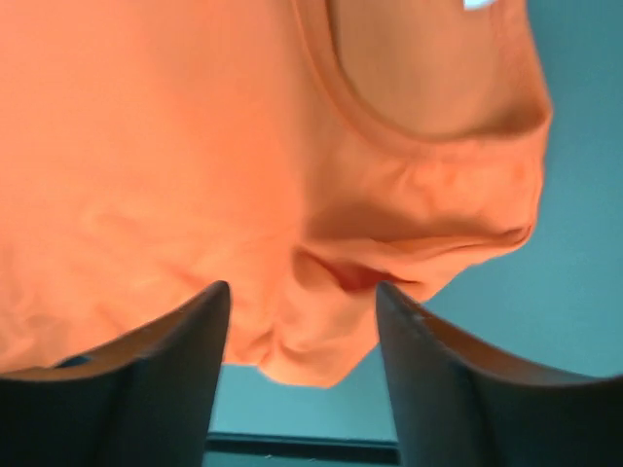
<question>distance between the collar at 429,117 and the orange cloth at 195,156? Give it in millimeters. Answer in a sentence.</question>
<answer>The real-world distance between the collar at 429,117 and the orange cloth at 195,156 is approximately 139 mm.</answer>
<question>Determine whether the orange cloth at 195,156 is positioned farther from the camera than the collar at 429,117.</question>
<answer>yes</answer>
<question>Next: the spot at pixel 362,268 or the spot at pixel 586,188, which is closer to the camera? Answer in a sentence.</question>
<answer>Between the spot at pixel 586,188 and the spot at pixel 362,268, the nearer to the camera turns out to be the spot at pixel 586,188.</answer>
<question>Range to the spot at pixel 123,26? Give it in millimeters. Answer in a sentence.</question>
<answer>Seen from the camera, the spot at pixel 123,26 lies at a depth of 202 mm.</answer>
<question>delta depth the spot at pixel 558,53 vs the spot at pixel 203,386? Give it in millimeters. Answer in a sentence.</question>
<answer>Relative to the spot at pixel 203,386, the spot at pixel 558,53 is further back by 50 mm.</answer>
